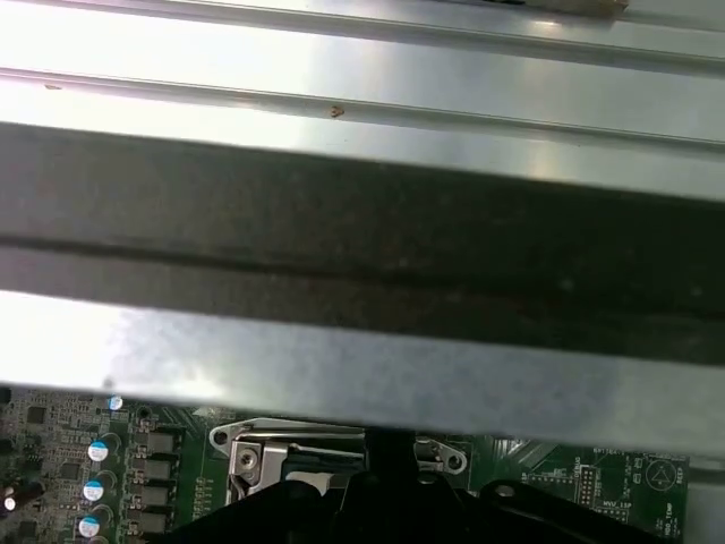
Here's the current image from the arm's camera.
The camera sees the spot at pixel (213, 507) at a depth of 17.8 cm.
The spot at pixel (479, 71) has a depth from the camera of 21.5 cm.
In this image, the depth of the spot at pixel (240, 69) is roughly 21.2 cm.
